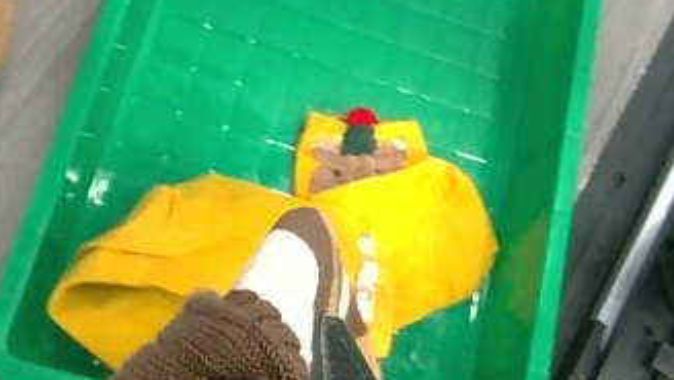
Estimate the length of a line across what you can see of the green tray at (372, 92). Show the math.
True span ≈ 24.6 cm
Edge pixels: (89, 52), (582, 122)
Span in pixels = √((582 - 89)² + (122 - 52)²) = 498 px
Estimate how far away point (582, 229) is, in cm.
48.0
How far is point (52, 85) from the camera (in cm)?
42.3
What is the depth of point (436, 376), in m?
0.422
